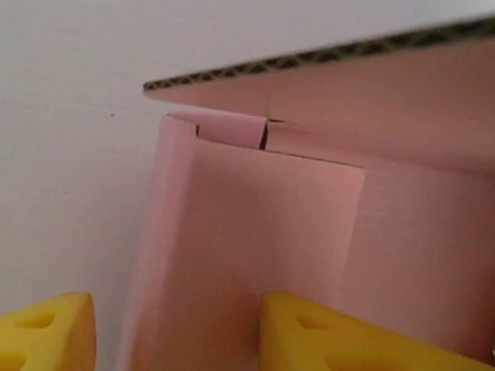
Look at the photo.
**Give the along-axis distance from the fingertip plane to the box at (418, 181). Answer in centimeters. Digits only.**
8

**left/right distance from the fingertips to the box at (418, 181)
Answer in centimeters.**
right 8

